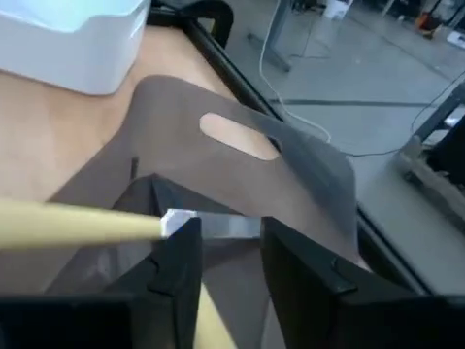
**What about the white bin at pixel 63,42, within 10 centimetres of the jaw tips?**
no

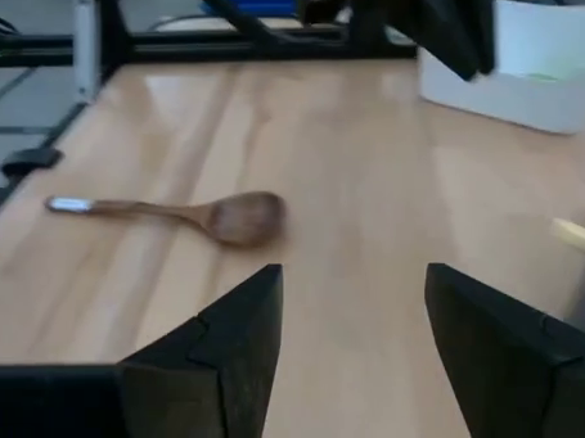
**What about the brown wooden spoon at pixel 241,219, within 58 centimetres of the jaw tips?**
yes

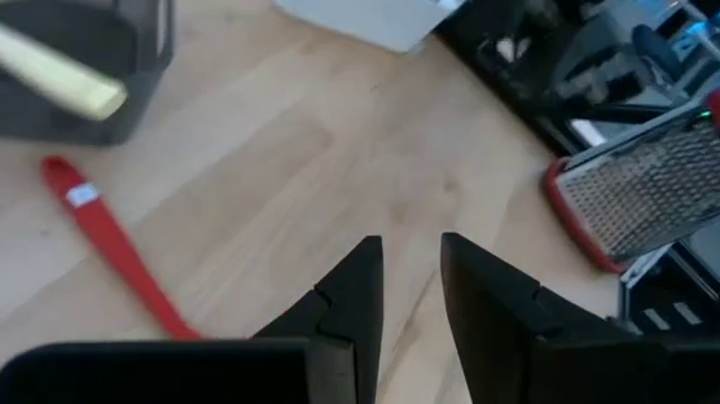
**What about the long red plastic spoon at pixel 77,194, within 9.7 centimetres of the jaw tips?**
no

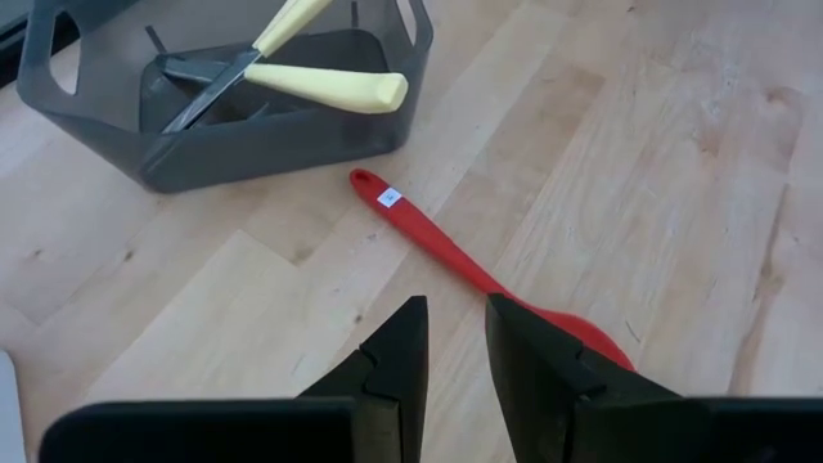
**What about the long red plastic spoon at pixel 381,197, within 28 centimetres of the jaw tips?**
yes

